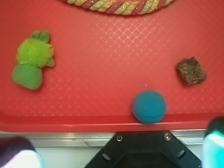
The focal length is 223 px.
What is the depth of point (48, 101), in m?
0.290
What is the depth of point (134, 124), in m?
0.277
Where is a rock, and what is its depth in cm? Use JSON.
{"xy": [192, 72], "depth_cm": 28.5}
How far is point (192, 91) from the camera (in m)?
0.292
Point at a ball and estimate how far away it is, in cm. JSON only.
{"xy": [148, 107], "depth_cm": 26.9}
